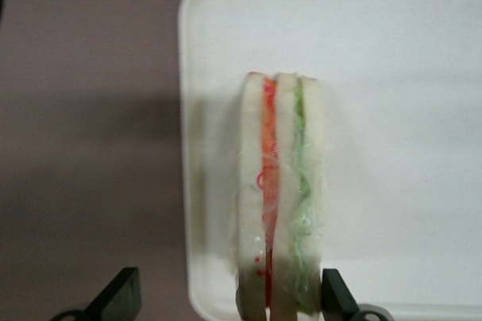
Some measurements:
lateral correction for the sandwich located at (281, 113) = right
